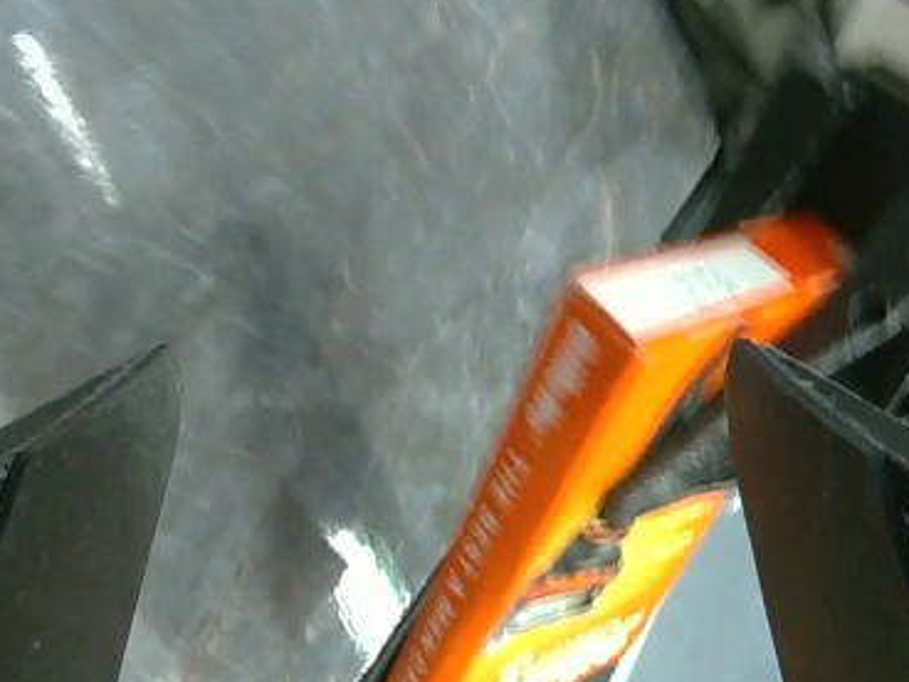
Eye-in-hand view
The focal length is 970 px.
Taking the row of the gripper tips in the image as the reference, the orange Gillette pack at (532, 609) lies below it.
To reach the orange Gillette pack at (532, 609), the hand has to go right.
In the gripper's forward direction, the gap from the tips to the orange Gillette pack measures 0.010 metres.
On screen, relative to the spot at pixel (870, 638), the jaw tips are higher.
